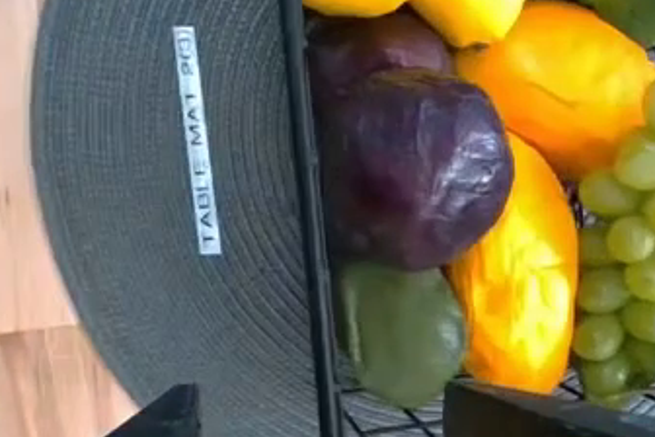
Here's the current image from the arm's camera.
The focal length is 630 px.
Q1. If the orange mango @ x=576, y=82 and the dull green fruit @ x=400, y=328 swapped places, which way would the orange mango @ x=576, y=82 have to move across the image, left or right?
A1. Left.

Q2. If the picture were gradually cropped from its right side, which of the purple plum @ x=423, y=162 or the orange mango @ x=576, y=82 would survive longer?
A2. The purple plum.

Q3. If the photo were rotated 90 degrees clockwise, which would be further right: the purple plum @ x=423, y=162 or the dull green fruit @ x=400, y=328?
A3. The purple plum.

